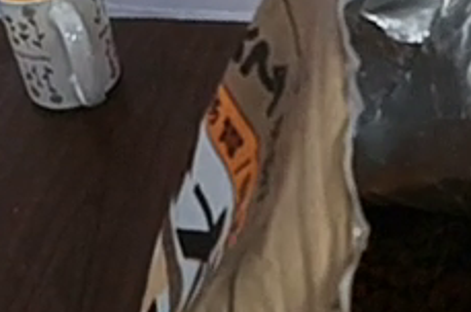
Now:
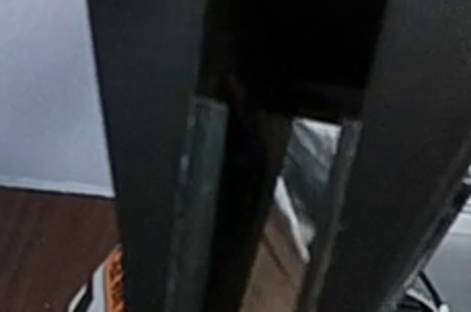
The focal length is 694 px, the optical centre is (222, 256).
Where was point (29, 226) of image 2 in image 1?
[205, 58]
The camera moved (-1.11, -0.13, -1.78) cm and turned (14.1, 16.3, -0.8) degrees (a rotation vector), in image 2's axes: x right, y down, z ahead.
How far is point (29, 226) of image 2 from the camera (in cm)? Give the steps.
In image 1: (205, 58)
Lens distortion: too large to triangulate
Depth by eye: about 63.8 cm
